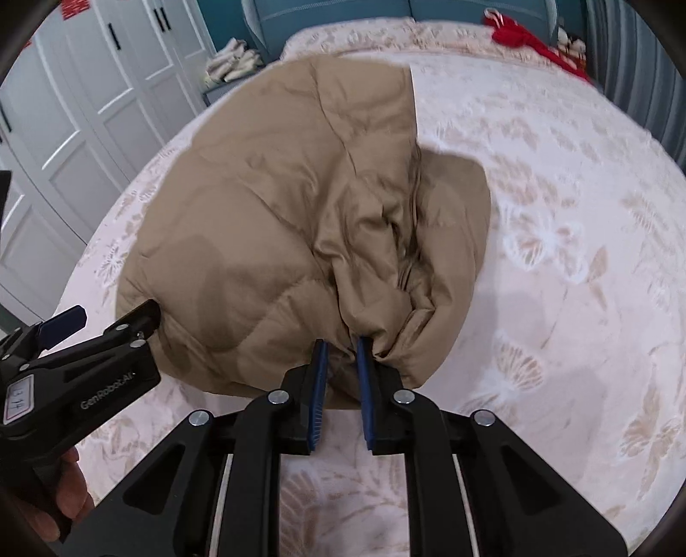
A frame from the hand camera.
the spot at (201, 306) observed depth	4.9 inches
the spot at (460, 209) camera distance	6.7 inches
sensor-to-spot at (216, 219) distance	5.2 inches
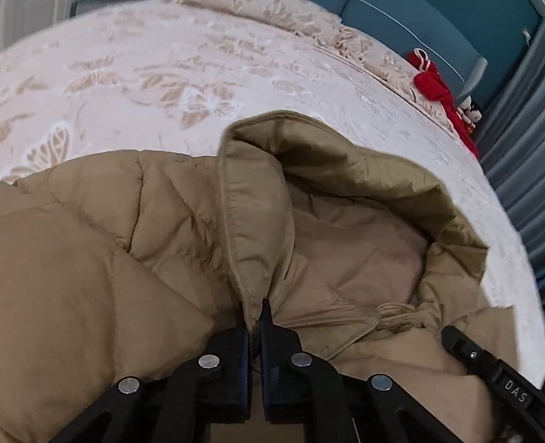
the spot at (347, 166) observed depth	6.1 inches
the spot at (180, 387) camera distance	2.1 inches
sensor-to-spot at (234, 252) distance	4.1 inches
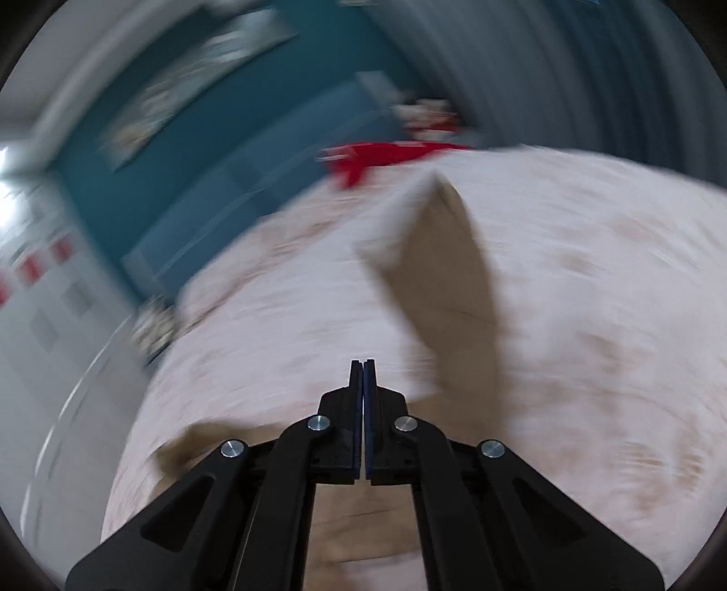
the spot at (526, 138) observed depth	41.5 inches
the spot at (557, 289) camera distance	11.3 inches
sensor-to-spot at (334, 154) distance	52.0 inches
